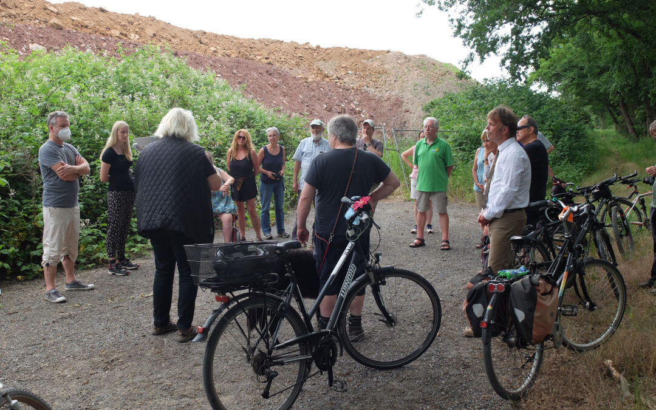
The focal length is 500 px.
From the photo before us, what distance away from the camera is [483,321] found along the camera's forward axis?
130 inches

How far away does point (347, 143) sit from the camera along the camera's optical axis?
415 centimetres

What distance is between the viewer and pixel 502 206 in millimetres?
4223

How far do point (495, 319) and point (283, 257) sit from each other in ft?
4.95

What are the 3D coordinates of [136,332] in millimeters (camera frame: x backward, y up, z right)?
(-5074, -1286, -1933)

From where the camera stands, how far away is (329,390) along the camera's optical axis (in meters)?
3.78

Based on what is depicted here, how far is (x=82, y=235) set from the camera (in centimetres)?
826

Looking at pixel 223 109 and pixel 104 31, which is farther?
pixel 104 31

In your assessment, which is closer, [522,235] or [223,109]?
[522,235]

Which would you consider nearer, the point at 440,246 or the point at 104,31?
the point at 440,246

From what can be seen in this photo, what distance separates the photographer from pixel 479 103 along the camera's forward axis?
22328mm

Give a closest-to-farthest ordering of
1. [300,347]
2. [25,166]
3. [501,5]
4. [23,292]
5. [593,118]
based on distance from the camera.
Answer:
[300,347]
[23,292]
[25,166]
[501,5]
[593,118]

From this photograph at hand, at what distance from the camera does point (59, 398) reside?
379 cm

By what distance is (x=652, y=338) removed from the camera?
3.88 m

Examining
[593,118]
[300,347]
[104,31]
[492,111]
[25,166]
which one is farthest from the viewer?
[593,118]

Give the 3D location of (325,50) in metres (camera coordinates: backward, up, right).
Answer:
(-50.72, 15.61, -0.28)

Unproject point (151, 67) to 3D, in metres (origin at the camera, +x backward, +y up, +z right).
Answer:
(-19.23, 5.25, -6.75)

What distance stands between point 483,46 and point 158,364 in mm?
16902

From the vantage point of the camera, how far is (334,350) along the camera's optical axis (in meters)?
3.63

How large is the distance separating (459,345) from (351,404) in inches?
54.6

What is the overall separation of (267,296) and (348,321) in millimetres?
956

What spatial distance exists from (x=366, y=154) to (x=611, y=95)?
81.4 feet

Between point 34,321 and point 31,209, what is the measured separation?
3.07 metres
